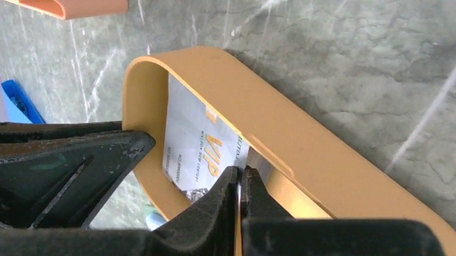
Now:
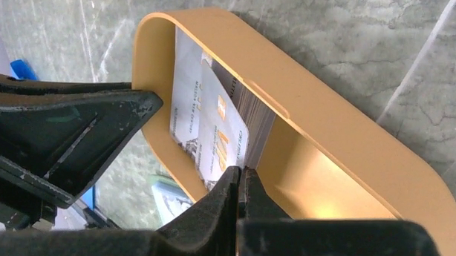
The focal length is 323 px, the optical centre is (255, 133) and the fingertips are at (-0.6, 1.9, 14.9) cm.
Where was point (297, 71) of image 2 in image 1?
[297, 121]
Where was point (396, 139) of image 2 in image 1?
[407, 191]
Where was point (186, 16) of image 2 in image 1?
[178, 60]
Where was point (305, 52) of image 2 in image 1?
[305, 97]
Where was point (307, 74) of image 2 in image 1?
[309, 120]
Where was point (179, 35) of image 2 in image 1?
[171, 78]
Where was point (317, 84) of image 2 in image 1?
[320, 131]
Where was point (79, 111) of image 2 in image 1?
[65, 157]
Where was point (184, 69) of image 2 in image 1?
[178, 108]
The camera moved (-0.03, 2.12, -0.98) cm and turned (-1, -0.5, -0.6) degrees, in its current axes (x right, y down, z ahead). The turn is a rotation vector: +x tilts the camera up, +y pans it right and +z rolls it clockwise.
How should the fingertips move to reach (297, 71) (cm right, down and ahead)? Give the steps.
Match in image 1: (297, 121)
Lens distortion: small
Without the rotation = (297, 121) rotated by (1, 0.5, 0.6) degrees = (300, 116)
Shift in y = 116 − 71 = 45 px
Pixels from centre = 116 − 133 = -17 px
Depth = (focal length × move down − pixels from centre × move ahead) / shift = (323 × 2.12 − (-17) × (-0.98)) / 45 = (684.76 − 16.66) / 45 = 668.1 / 45 = 14.8 cm
Right of the camera = (x − centre x) × depth / focal length = (297 − 255) × 14.8 / 323 = 1.9 cm
Down from the camera = (y − centre y) × depth / focal length = (71 − 133) × 14.8 / 323 = -2.8 cm
Offset = (right, down, depth) − fingertips = (1.9, -2.8, 14.8) − (-0.6, 1.9, 14.9) = (2.5, -4.7, -0.1) cm
Between the fingers? no
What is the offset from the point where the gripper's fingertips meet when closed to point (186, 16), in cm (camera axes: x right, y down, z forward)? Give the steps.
Match in image 1: (178, 60)
Lens distortion: small
Without the rotation = (178, 60) rotated by (1, 0.5, 0.6) degrees = (181, 53)
Shift in y = 53 − 16 = 37 px
Pixels from centre = 53 − 133 = -80 px
Depth = (focal length × move down − pixels from centre × move ahead) / shift = (323 × 2.12 − (-80) × (-0.98)) / 37 = (684.76 − 78.4) / 37 = 606.36 / 37 = 16.4 cm
Right of the camera = (x − centre x) × depth / focal length = (186 − 255) × 16.4 / 323 = -3.5 cm
Down from the camera = (y − centre y) × depth / focal length = (16 − 133) × 16.4 / 323 = -5.9 cm
Offset = (right, down, depth) − fingertips = (-3.5, -5.9, 16.4) − (-0.6, 1.9, 14.9) = (-2.9, -7.8, 1.5) cm
Between the fingers? no
